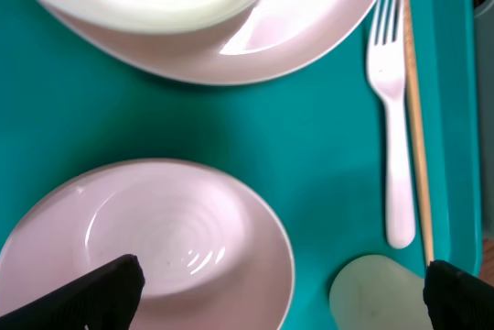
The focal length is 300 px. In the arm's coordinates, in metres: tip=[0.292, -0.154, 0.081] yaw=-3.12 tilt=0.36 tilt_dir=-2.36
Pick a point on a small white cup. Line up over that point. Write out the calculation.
Small white cup: pixel (380, 293)
Going straight down, the gripper lands at: (248, 202)
Error right in the picture ~ 0.070 m
Error up in the picture ~ -0.052 m
Picture right, in the arm's axes = (cos(yaw), sin(yaw)) = (cos(-3.12), sin(-3.12)) = (-1.000, -0.022)
Picture up, in the arm's axes = (-sin(yaw), cos(yaw)) = (0.022, -1.000)
Move = error right * picture right + error up * picture up = 0.070 * (-1.000, -0.022) + (-0.052) * (0.022, -1.000) = (-0.071, 0.050) m
New position = tip + move = (0.292, -0.154) + (-0.071, 0.050) = (0.221, -0.104) m
Distance to move = sqrt((-0.071)**2 + 0.050**2) = 0.087 m
Lined up already (within 0.02 m)? 0.087 >= 0.02, so no
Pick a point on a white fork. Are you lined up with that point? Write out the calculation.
White fork: pixel (398, 137)
Going straight down, the gripper lands at: (248, 202)
Error right in the picture ~ 0.097 m
Error up in the picture ~ 0.032 m
Picture right, in the arm's axes = (cos(yaw), sin(yaw)) = (cos(-3.12), sin(-3.12)) = (-1.000, -0.022)
Picture up, in the arm's axes = (-sin(yaw), cos(yaw)) = (0.022, -1.000)
Move = error right * picture right + error up * picture up = 0.097 * (-1.000, -0.022) + 0.032 * (0.022, -1.000) = (-0.096, -0.034) m
New position = tip + move = (0.292, -0.154) + (-0.096, -0.034) = (0.196, -0.188) m
Distance to move = sqrt((-0.096)**2 + (-0.034)**2) = 0.102 m
Lined up (within 0.02 m)? 0.102 >= 0.02, so no
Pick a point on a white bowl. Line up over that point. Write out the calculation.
White bowl: pixel (142, 242)
Going straight down, the gripper lands at: (248, 202)
Error right in the picture ~ -0.059 m
Error up in the picture ~ -0.025 m
Picture right, in the arm's axes = (cos(yaw), sin(yaw)) = (cos(-3.12), sin(-3.12)) = (-1.000, -0.022)
Picture up, in the arm's axes = (-sin(yaw), cos(yaw)) = (0.022, -1.000)
Move = error right * picture right + error up * picture up = -0.059 * (-1.000, -0.022) + (-0.025) * (0.022, -1.000) = (0.058, 0.026) m
New position = tip + move = (0.292, -0.154) + (0.058, 0.026) = (0.350, -0.128) m
Distance to move = sqrt(0.058**2 + 0.026**2) = 0.064 m
Lined up already (within 0.02 m)? 0.064 >= 0.02, so no
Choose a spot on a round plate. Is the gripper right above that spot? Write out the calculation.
Round plate: pixel (266, 55)
Going straight down, the gripper lands at: (248, 202)
Error right in the picture ~ 0.011 m
Error up in the picture ~ 0.077 m
Picture right, in the arm's axes = (cos(yaw), sin(yaw)) = (cos(-3.12), sin(-3.12)) = (-1.000, -0.022)
Picture up, in the arm's axes = (-sin(yaw), cos(yaw)) = (0.022, -1.000)
Move = error right * picture right + error up * picture up = 0.011 * (-1.000, -0.022) + 0.077 * (0.022, -1.000) = (-0.009, -0.077) m
New position = tip + move = (0.292, -0.154) + (-0.009, -0.077) = (0.283, -0.231) m
Distance to move = sqrt((-0.009)**2 + (-0.077)**2) = 0.078 m
Lined up (within 0.02 m)? 0.078 >= 0.02, so no
